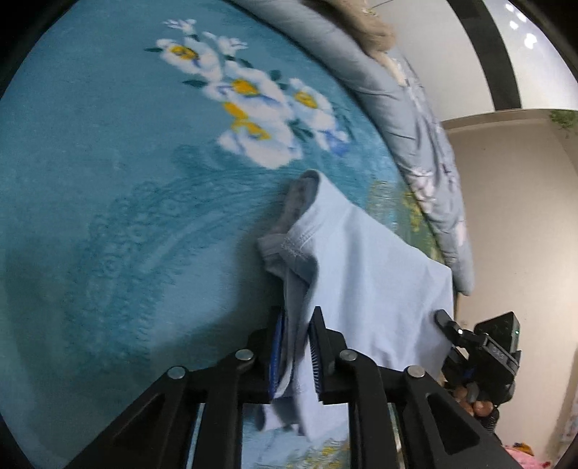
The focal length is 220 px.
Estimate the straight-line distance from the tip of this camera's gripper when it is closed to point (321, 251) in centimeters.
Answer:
4.0

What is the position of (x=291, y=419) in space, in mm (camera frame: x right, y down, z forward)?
(-1, 120, 127)

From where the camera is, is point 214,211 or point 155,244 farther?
point 214,211

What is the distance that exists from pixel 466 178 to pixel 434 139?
6.840 ft

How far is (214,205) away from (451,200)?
22.21 inches

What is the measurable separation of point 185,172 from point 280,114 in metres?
0.105

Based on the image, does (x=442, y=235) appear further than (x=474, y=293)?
No

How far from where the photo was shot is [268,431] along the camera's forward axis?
0.132m

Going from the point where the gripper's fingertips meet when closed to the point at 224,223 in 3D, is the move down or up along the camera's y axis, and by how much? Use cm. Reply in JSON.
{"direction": "up", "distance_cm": 5.3}

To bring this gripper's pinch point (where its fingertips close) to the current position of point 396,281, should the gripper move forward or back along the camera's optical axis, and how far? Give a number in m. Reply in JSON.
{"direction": "forward", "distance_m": 0.044}

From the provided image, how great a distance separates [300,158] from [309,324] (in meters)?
0.135

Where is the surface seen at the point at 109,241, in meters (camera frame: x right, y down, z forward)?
(-0.093, -0.006, 0.084)

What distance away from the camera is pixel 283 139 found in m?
0.167

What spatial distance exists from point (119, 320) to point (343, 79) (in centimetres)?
36.3

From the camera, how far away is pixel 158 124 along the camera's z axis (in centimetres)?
10.0

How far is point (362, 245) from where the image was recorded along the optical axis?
15.7 cm

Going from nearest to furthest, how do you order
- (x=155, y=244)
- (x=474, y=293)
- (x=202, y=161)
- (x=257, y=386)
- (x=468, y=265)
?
(x=257, y=386) → (x=155, y=244) → (x=202, y=161) → (x=468, y=265) → (x=474, y=293)

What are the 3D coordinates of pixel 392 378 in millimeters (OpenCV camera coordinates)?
(37, 46, 67)

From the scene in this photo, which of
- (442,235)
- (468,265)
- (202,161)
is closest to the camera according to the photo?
(202,161)

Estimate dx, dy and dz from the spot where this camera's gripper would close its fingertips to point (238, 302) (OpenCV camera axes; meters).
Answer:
(-0.033, -0.004, 0.002)

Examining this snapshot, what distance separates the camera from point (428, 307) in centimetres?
18.6

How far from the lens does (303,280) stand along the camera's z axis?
0.430ft

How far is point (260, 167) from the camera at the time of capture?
15.1cm

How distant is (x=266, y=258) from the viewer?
0.143m

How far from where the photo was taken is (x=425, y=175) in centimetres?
35.2

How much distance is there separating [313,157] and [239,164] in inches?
3.13
